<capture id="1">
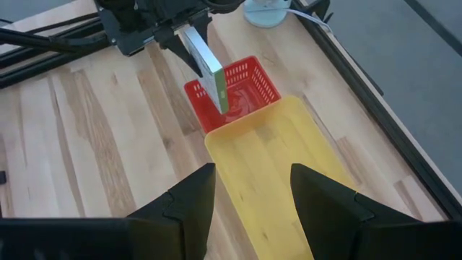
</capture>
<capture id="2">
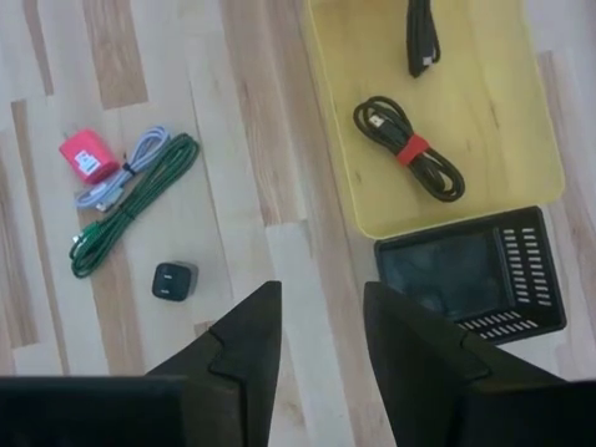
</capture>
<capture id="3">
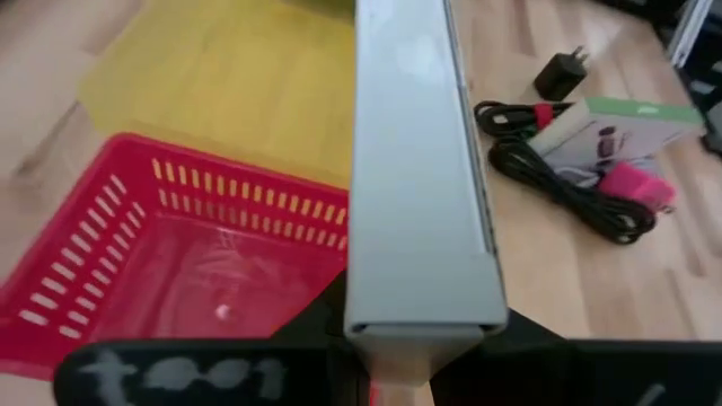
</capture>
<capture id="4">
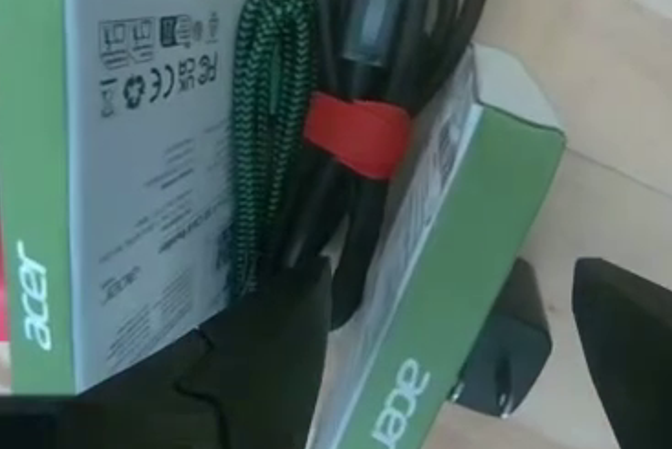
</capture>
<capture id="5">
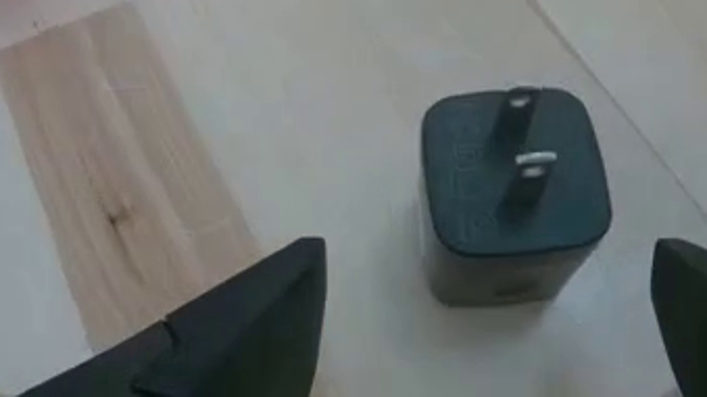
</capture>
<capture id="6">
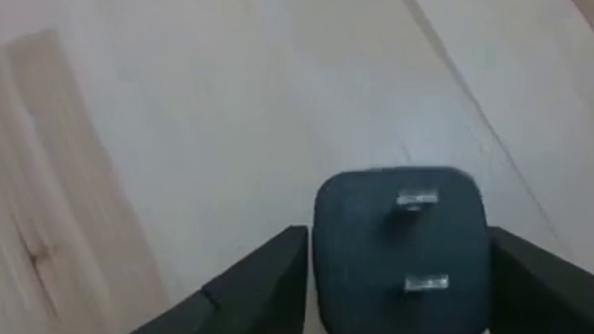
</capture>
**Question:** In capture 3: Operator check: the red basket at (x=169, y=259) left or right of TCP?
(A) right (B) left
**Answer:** B

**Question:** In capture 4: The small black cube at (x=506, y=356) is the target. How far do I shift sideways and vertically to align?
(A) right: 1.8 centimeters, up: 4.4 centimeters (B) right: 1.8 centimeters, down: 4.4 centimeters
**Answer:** B

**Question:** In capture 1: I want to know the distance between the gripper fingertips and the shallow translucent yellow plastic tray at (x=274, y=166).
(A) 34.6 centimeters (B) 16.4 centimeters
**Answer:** A

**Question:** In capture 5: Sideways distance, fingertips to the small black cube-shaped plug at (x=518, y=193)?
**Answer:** Right: 0.5 centimeters.

